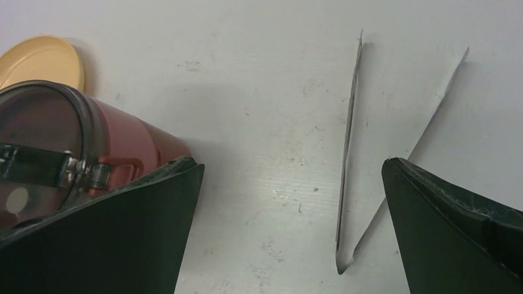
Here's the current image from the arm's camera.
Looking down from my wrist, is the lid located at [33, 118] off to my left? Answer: yes
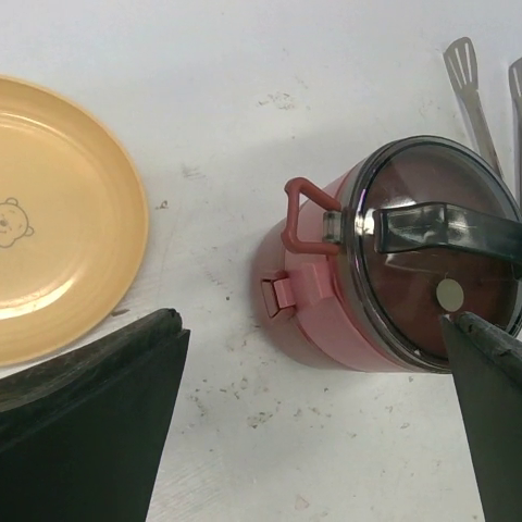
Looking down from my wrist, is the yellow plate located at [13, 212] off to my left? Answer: yes
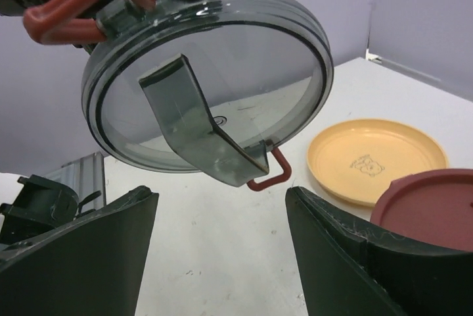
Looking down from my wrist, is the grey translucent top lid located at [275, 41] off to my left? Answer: no
